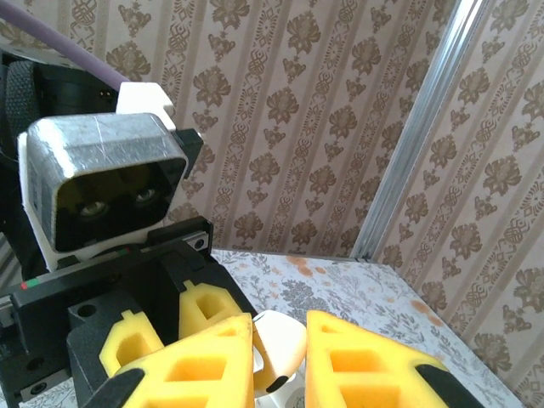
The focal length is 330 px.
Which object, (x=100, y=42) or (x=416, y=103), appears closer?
(x=100, y=42)

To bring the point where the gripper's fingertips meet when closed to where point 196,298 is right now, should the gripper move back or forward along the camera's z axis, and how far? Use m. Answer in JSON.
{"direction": "forward", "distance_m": 0.043}

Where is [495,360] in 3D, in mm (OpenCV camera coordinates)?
(369, 263, 549)

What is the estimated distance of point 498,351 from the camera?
1.796 ft

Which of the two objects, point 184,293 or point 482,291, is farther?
point 482,291

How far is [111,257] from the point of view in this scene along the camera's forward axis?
14.2cm

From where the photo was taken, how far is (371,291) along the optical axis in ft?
2.195

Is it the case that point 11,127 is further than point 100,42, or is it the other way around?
point 100,42

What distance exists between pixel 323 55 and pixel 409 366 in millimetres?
660

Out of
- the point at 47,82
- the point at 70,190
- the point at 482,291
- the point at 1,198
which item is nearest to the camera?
the point at 70,190

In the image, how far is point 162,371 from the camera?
0.063 meters

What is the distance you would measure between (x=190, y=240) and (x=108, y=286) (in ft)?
0.156

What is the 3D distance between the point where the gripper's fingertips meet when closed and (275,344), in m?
0.011

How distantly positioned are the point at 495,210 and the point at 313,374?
651 mm

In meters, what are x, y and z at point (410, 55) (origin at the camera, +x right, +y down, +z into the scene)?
(0.285, -0.311, 0.692)

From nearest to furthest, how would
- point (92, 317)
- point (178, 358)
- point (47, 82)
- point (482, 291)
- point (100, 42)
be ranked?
1. point (178, 358)
2. point (92, 317)
3. point (47, 82)
4. point (100, 42)
5. point (482, 291)

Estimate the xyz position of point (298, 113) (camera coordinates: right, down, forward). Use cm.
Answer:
(4.9, -18.3, 67.3)

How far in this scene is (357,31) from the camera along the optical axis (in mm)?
637

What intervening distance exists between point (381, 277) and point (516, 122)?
1.292 feet

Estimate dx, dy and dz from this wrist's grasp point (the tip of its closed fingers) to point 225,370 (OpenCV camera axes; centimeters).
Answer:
(-1.1, -0.4, -3.0)

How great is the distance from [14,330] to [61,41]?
0.375 ft

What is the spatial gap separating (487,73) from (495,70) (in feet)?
0.049

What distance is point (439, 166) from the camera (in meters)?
0.711

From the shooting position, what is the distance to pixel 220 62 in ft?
1.934

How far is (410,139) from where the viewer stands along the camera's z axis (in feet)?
2.489

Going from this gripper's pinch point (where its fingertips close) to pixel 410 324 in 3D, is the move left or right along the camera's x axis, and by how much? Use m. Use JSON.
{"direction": "right", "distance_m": 0.249}

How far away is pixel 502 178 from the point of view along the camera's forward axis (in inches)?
22.94
